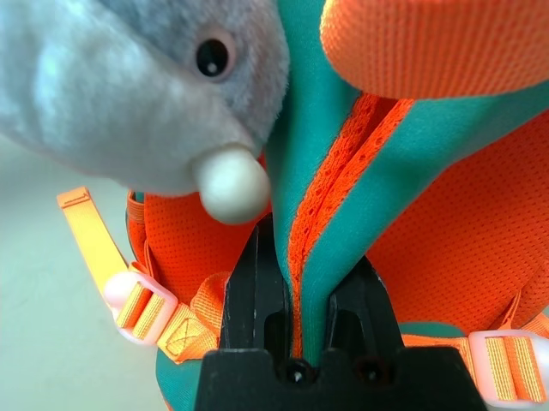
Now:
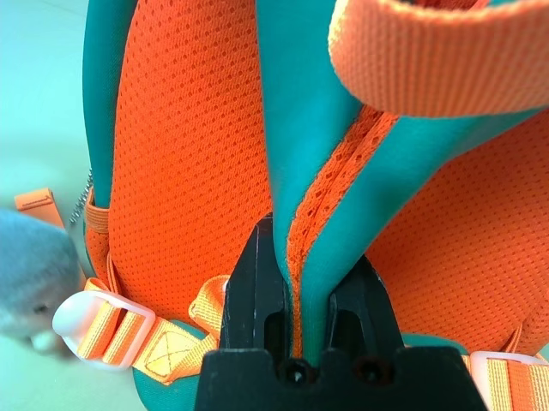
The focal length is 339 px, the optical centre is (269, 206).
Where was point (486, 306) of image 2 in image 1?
[487, 276]
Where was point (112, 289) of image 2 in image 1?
[149, 272]
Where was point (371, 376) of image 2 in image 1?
on the gripper
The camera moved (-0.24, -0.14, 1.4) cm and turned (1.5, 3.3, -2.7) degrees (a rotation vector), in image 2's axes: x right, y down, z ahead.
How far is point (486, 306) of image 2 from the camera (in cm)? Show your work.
Match in image 1: (487, 276)
Lens distortion: small
Corrected for the turn = (487, 276) rotated by (-1.5, -3.3, 2.7) degrees = (458, 292)
Parallax in x = 458 − 486 = -28 px
Pixels from centre = 458 − 269 = 189 px
Depth = (focal length × move right − pixels from centre × move ahead) ÷ parallax = (339 × (-0.24) − 189 × 1.4) ÷ (-28) = (-81.36 − 264.6) ÷ (-28) = -345.96 ÷ (-28) = 12.4 cm
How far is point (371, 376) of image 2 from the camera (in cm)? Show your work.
Match in image 1: it moves with the camera, so can't triangulate
Depth ≈ 6.3 cm
